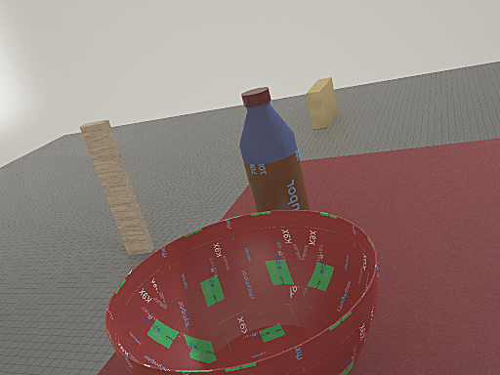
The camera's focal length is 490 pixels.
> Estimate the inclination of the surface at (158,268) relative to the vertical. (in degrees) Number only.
8
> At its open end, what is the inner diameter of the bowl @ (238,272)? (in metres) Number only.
0.188
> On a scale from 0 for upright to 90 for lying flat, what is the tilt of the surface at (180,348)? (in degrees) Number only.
37
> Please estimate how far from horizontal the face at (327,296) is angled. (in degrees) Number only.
54
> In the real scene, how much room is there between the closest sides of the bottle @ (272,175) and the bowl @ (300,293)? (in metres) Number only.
0.100
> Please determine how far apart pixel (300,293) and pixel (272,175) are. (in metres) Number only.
0.147
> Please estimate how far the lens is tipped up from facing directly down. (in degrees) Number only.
69
